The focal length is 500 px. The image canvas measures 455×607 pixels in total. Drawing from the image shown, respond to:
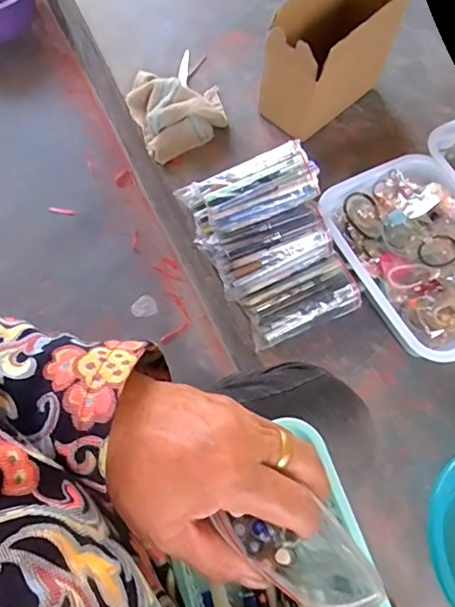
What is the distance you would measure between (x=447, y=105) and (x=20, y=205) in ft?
2.71

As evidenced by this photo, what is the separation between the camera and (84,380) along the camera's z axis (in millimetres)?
248

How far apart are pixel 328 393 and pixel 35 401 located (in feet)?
0.90

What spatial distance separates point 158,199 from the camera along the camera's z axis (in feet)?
3.21

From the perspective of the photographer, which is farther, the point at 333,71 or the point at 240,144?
the point at 240,144

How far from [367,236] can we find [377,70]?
332mm

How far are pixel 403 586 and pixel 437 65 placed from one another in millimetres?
845

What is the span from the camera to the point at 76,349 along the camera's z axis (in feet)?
0.86

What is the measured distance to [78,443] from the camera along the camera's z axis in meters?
0.24

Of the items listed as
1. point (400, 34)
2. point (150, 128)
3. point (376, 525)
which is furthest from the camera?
point (400, 34)

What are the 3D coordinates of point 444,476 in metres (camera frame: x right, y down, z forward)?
(0.247, 0.199, 0.594)

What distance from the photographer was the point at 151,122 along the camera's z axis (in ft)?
2.64

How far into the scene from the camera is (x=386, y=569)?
0.61m

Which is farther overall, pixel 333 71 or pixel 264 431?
pixel 333 71

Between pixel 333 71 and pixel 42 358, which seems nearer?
pixel 42 358

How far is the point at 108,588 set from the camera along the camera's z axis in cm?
20.0

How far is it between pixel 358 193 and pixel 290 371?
1.212ft

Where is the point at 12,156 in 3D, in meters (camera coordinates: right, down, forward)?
(-0.467, -0.318, 1.038)

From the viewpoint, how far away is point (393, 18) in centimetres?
75.8

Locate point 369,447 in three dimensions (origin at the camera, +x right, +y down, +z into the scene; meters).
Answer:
(0.121, 0.125, 0.441)

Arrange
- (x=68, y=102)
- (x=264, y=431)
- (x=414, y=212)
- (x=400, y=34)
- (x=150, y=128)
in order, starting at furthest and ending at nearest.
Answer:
(x=68, y=102) → (x=400, y=34) → (x=150, y=128) → (x=414, y=212) → (x=264, y=431)

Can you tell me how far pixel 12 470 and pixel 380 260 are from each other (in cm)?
59.2

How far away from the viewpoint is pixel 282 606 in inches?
13.80
